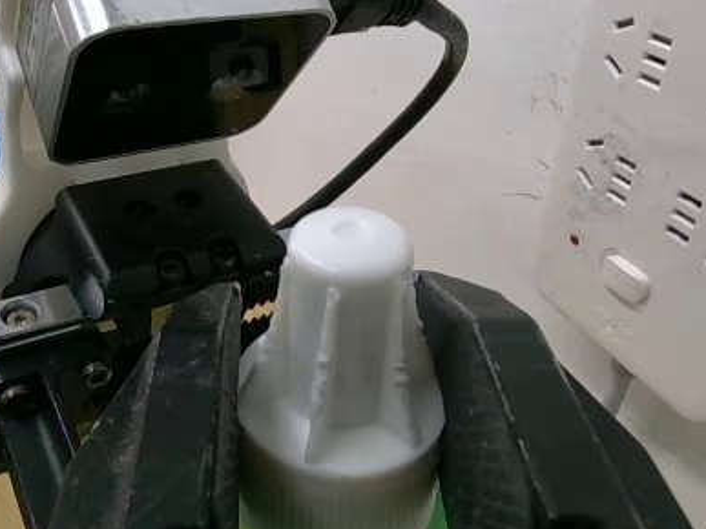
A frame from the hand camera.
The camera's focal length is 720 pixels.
Check if pixel <635, 157> is closer to camera than pixel <22, 289>. (yes/no) No.
What's the distance to pixel <300, 433> from the camera position? 81 mm.
Checking: how far is pixel <128, 190> from my camera right now? 137 mm.
i need the depth for pixel <57, 329> 122 mm.
Measure the straight-line distance from pixel <57, 329> to pixel <577, 455>. 91 mm.
